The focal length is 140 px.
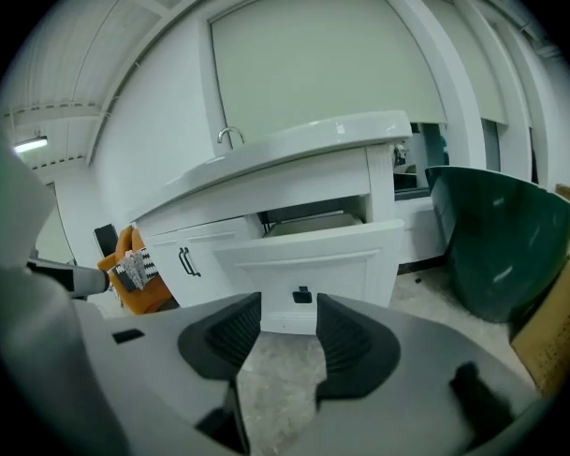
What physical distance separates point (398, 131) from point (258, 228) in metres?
0.379

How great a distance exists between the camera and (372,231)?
0.152m

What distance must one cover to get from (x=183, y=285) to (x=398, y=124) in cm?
88.9

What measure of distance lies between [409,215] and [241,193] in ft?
2.846

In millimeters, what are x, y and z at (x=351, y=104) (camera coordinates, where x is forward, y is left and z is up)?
(649, -406, 762)

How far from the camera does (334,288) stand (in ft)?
0.677

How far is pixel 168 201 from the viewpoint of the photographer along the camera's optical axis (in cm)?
35.4

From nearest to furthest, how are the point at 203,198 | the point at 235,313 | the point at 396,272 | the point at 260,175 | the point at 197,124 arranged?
the point at 235,313, the point at 396,272, the point at 260,175, the point at 203,198, the point at 197,124

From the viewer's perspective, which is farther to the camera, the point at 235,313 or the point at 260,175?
the point at 260,175

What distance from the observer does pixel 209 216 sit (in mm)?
368

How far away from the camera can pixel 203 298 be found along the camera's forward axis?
55.3 centimetres

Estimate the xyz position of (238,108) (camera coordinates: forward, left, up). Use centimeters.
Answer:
(80.6, 34.1, 86.0)

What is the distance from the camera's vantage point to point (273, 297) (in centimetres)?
24.6

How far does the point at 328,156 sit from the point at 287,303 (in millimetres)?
290

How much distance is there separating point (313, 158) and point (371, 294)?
10.40 inches

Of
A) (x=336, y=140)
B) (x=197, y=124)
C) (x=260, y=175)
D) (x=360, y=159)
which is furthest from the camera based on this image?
(x=197, y=124)

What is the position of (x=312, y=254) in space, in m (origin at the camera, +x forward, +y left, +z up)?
(0.183, -0.036, -0.035)

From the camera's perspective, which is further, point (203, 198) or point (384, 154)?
point (203, 198)

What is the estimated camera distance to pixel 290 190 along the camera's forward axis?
0.288 m

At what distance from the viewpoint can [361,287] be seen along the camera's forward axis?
0.639 ft

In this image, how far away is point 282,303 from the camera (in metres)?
0.253

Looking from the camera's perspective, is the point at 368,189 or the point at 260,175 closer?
the point at 368,189

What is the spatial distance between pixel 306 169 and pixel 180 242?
0.491 meters
